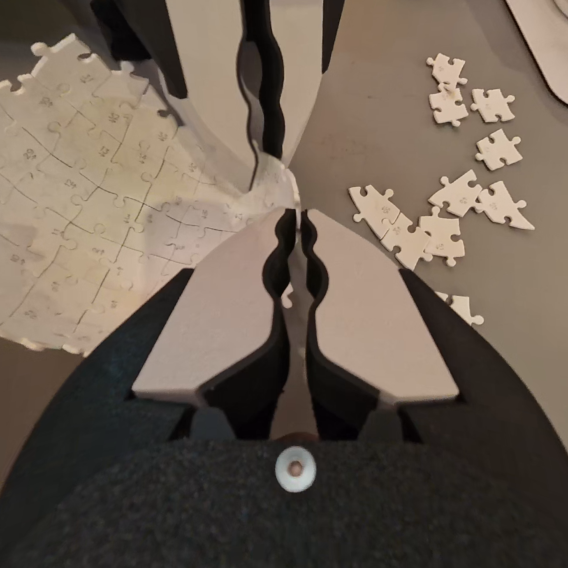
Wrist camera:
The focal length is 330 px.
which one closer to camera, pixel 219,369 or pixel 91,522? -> Pixel 91,522
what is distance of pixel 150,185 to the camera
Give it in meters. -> 0.18m
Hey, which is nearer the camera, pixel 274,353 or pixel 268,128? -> Pixel 274,353
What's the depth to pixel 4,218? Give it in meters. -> 0.14m
